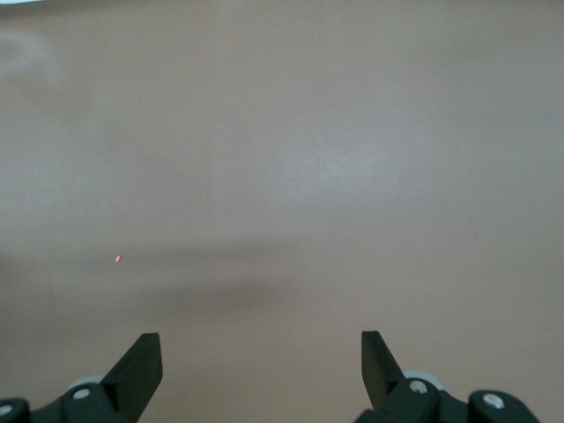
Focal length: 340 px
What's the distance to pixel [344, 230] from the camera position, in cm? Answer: Somewhere near 61.9 centimetres.
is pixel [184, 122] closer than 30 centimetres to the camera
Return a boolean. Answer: false
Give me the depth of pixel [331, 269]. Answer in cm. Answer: It's roughly 62.2 centimetres from the lens.
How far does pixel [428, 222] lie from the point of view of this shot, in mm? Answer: The depth is 616 millimetres.
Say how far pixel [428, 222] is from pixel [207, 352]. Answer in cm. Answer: Somewhere around 47.3 centimetres.
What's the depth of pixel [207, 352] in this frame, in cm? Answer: Its depth is about 63.3 centimetres.
